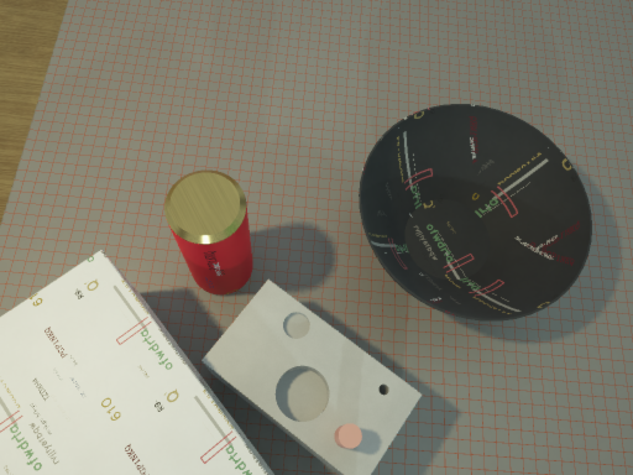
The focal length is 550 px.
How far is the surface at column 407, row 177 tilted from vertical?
39°

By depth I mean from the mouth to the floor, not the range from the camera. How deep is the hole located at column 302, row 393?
1.6 cm

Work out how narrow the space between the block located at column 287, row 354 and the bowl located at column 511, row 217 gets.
5.4 cm

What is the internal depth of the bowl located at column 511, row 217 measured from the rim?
7.6 cm

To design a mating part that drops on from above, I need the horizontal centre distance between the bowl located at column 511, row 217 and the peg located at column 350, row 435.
20.2 cm

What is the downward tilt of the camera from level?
69°

